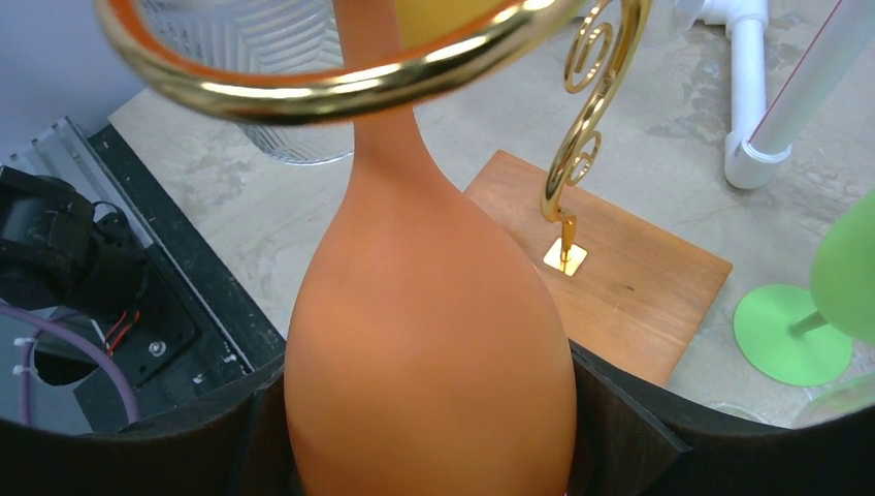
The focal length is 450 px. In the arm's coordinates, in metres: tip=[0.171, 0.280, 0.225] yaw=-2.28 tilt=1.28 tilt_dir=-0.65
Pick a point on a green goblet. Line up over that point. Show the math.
Green goblet: at (797, 326)
Going straight down, the gripper lands at: (440, 333)
Gap right in the picture ≈ 0.214 m
Gap up in the picture ≈ 0.050 m
Picture right, in the arm's axes = (cos(yaw), sin(yaw)) = (cos(-2.28), sin(-2.28)) = (-0.651, -0.759)
Picture up, in the arm's axes = (-sin(yaw), cos(yaw)) = (0.759, -0.651)
Move = gap right × picture right + gap up × picture up = 0.214 × (-0.651, -0.759) + 0.050 × (0.759, -0.651) = (-0.101, -0.195) m
New position = tip + move = (0.171, 0.280) + (-0.101, -0.195) = (0.070, 0.085) m
Length of the move = √((-0.101)² + (-0.195)²) = 0.220 m
Lined up to begin with (within 0.02 m)? 0.220 ≥ 0.02, so no
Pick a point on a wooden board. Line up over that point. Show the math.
Wooden board: at (636, 297)
Going straight down, the gripper lands at: (440, 333)
Gap right in the picture ≈ 0.109 m
Gap up in the picture ≈ 0.077 m
Picture right, in the arm's axes = (cos(yaw), sin(yaw)) = (cos(-2.28), sin(-2.28)) = (-0.651, -0.759)
Picture up, in the arm's axes = (-sin(yaw), cos(yaw)) = (0.759, -0.651)
Move = gap right × picture right + gap up × picture up = 0.109 × (-0.651, -0.759) + 0.077 × (0.759, -0.651) = (-0.013, -0.133) m
New position = tip + move = (0.171, 0.280) + (-0.013, -0.133) = (0.158, 0.147) m
Length of the move = √((-0.013)² + (-0.133)²) = 0.134 m
Lined up to begin with (within 0.02 m)? 0.134 ≥ 0.02, so no
